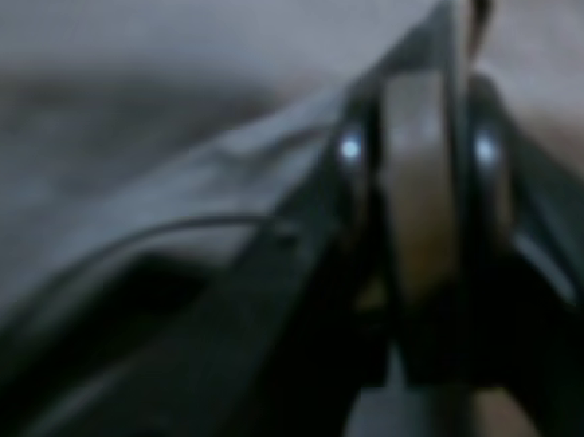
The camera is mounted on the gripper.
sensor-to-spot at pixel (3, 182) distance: 16.4 centimeters
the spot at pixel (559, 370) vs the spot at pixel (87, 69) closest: the spot at pixel (559, 370)
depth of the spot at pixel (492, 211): 9.0 centimeters
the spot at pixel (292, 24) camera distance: 16.0 centimeters
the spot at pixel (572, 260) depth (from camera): 7.5 centimeters
